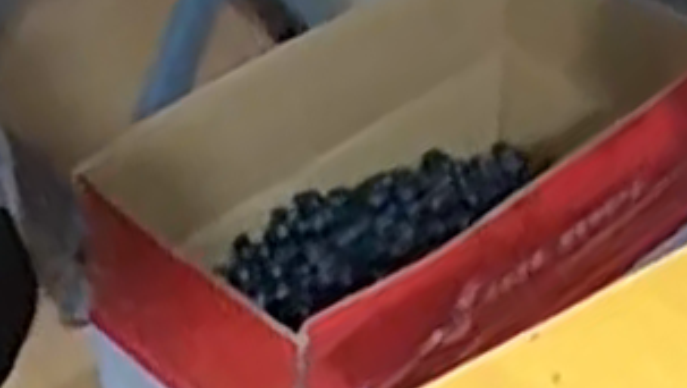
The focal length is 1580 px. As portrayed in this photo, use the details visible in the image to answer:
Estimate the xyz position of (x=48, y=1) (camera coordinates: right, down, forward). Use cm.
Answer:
(-29.9, -19.5, 162.5)

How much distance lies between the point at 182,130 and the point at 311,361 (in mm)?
220

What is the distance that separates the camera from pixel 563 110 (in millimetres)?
1166

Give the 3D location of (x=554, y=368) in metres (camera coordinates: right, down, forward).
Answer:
(0.068, 0.056, 0.502)

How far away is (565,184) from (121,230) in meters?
0.254

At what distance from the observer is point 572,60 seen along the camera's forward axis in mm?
1138

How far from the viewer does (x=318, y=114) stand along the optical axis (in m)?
1.058

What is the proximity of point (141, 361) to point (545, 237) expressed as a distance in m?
0.253

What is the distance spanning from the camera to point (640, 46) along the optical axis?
1129mm

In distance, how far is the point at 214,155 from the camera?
1002 mm

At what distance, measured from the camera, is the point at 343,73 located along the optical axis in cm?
105.2

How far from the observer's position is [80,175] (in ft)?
2.937

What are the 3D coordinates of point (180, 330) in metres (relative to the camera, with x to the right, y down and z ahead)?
(-0.095, 0.079, 0.919)

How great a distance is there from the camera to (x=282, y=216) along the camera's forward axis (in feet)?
3.422

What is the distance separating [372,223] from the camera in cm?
103.5
